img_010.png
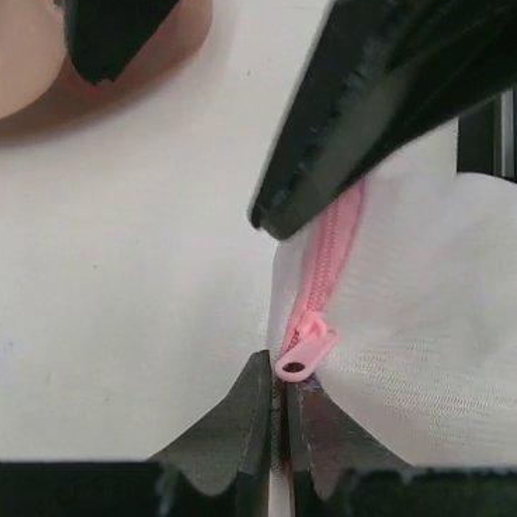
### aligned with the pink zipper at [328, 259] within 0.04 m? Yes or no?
yes

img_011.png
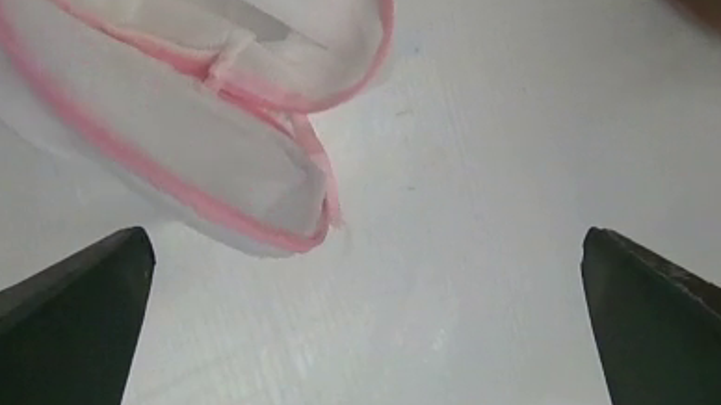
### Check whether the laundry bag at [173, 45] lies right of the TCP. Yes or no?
no

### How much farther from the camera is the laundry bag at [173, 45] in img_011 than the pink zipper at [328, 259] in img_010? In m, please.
0.206 m

